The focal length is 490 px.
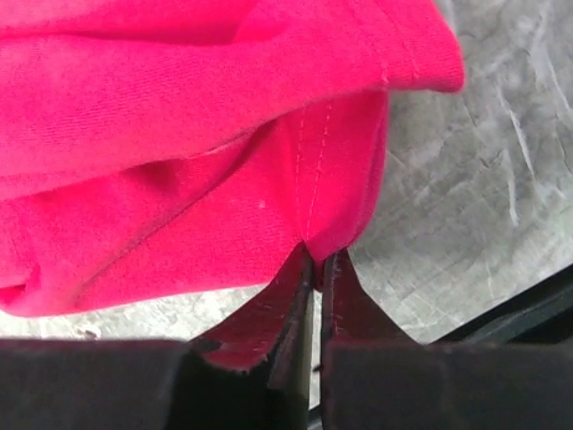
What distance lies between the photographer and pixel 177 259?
0.151m

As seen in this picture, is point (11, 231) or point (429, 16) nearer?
point (429, 16)

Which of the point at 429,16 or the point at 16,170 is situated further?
the point at 16,170

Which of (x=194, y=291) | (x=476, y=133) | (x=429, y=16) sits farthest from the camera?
(x=194, y=291)

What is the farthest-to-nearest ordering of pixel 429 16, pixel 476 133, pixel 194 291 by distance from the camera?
pixel 194 291 → pixel 476 133 → pixel 429 16

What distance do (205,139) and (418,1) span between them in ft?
0.199

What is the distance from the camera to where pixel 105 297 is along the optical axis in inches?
6.16

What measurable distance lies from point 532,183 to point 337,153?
5.8cm

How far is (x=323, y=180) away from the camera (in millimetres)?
134

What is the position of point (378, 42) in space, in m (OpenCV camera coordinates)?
(0.021, -0.039, 0.108)

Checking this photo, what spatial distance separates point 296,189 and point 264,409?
8.9cm

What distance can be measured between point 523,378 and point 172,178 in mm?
119

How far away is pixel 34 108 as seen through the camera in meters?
0.126

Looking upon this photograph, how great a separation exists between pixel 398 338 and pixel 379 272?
7.3 cm

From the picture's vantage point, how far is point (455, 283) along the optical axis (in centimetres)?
15.2

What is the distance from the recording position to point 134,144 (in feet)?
0.412

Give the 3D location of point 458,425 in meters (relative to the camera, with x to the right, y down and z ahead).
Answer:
(0.011, 0.013, 0.030)

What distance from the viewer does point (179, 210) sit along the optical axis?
0.144 meters

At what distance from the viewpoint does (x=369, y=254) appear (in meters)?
0.151

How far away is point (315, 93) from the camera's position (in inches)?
4.50

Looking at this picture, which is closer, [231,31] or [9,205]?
[231,31]

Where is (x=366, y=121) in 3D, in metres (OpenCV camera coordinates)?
(0.021, -0.025, 0.126)
